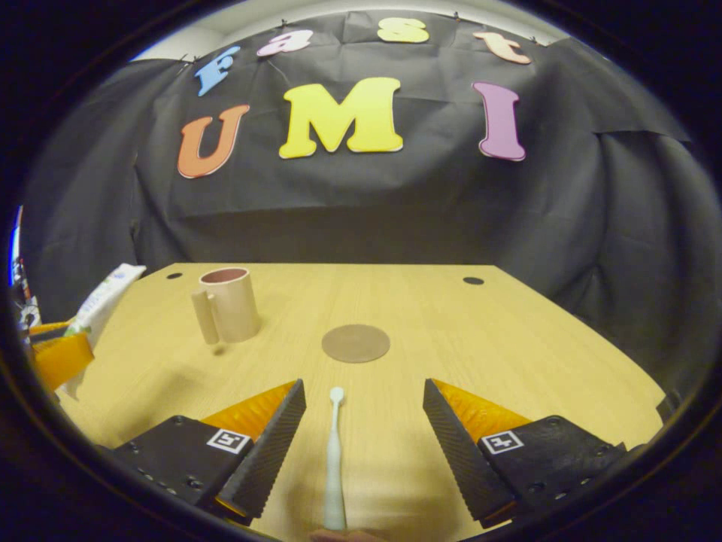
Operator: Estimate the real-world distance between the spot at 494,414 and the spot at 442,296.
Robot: Around 384 millimeters
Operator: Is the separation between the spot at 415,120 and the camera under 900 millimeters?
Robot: Yes
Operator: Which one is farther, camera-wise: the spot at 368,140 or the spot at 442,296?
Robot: The spot at 368,140
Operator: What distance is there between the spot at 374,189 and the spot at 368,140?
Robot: Around 164 millimeters
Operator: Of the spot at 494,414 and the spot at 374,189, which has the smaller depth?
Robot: The spot at 494,414
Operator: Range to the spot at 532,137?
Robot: Around 480 millimeters
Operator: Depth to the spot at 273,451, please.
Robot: Around 74 millimeters
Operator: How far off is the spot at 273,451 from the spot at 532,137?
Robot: Around 879 millimeters
